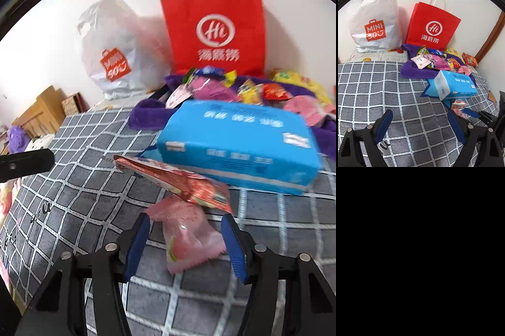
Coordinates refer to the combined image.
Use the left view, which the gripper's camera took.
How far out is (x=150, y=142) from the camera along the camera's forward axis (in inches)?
9.32

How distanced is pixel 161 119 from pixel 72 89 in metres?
0.751

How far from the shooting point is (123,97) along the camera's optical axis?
1.449 ft

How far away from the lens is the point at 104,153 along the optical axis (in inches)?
9.90

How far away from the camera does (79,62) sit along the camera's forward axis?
525 millimetres

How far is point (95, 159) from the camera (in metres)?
0.246

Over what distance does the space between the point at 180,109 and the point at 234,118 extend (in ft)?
0.207

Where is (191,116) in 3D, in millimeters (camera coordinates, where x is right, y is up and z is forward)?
(23, 53, 157)

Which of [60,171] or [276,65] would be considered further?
[276,65]

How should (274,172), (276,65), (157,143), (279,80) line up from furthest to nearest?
(276,65) → (279,80) → (157,143) → (274,172)

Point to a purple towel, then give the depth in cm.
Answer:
[146, 113], 24.4 cm

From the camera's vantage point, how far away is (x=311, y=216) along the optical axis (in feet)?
0.347

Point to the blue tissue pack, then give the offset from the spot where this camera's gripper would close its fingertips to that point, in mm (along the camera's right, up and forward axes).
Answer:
(236, 144), offset (41, 62, -6)

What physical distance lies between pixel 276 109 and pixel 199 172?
115mm

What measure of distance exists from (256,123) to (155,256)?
0.152 meters

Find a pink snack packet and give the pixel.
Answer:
[187,233]

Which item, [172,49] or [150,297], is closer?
[150,297]

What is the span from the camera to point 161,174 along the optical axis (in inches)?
4.77

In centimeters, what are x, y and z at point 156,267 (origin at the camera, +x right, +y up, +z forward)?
(-1.2, -8.2, 11.4)

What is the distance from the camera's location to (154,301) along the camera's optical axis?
93mm
